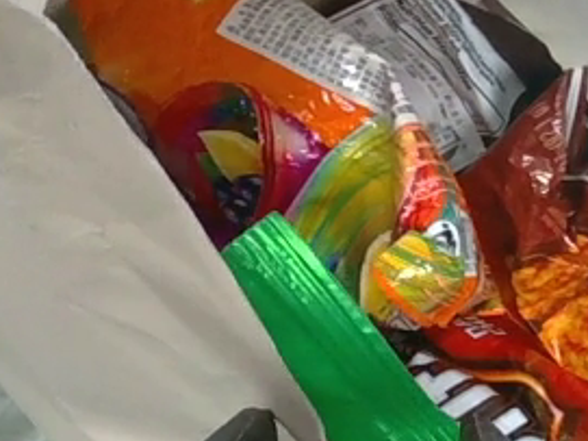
In terms of distance to the camera, which is greater: pixel x=294, y=11 or pixel x=124, y=318?
Answer: Pixel x=294, y=11 is the more distant one.
In terms of distance to the camera, which is greater: pixel x=137, y=61 or pixel x=267, y=300?
Answer: Pixel x=137, y=61 is the more distant one.
In terms of distance to the camera, which is greater: pixel x=198, y=79 or pixel x=376, y=387?
Answer: Pixel x=198, y=79 is the more distant one.
What's the z-distance of pixel x=445, y=276 from the camera?
Answer: 8.0 in.
In the actual world, pixel x=137, y=61 is how far from pixel x=124, y=318?
Answer: That's roughly 3.0 in.
Can you estimate how far pixel x=198, y=79 is from pixel x=267, y=300?
Answer: About 3.1 in apart.
how far between pixel x=294, y=11 and pixel x=376, y=387
Answer: ~4.2 in
